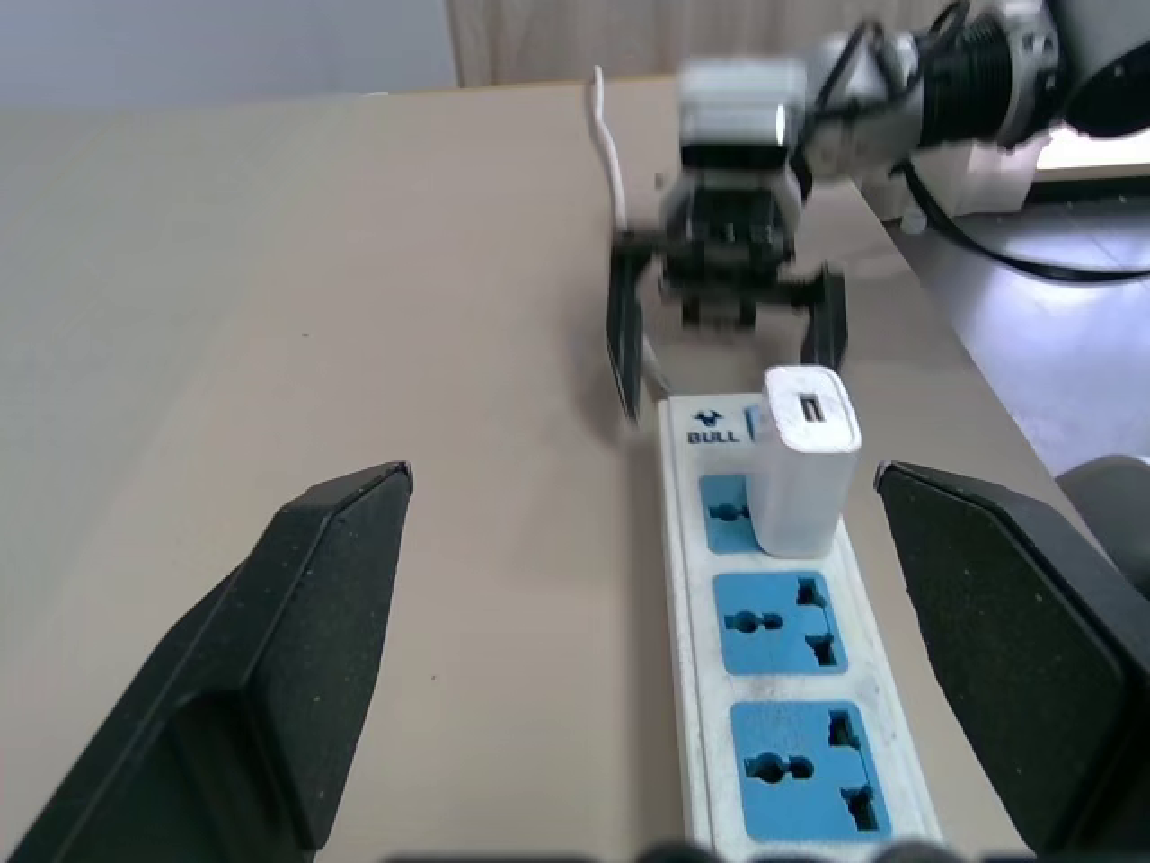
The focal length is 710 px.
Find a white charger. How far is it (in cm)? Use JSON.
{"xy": [809, 439], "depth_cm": 19.4}
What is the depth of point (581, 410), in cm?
31.3
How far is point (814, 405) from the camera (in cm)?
20.3
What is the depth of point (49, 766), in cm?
20.7
